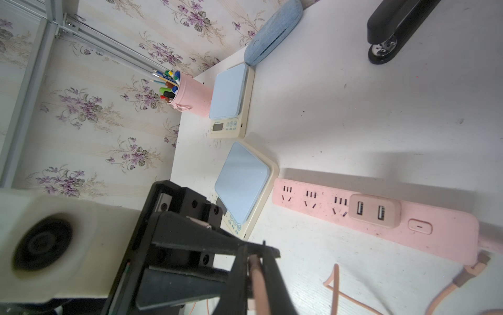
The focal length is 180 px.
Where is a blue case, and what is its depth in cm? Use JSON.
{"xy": [285, 19], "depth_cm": 36.4}
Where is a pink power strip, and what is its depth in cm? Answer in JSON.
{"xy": [451, 241], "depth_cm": 16.6}
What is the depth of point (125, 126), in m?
0.640
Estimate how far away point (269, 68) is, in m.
0.413
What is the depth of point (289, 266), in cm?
29.7
